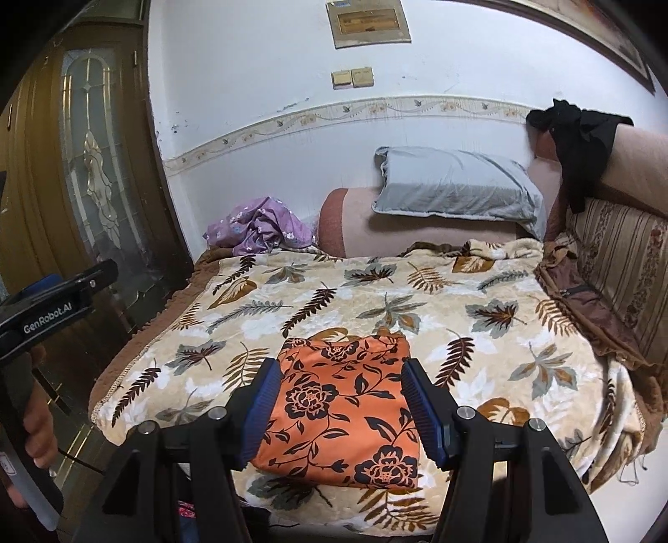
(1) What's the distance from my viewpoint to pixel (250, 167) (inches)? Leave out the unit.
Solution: 42.0
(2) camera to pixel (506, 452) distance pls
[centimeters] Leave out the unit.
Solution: 6.1
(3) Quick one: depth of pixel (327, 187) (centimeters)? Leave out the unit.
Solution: 106.9
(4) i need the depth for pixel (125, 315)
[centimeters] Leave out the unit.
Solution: 87.1
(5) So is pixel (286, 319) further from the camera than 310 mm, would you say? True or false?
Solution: true
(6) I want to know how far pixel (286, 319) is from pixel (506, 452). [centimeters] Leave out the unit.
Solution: 60.2
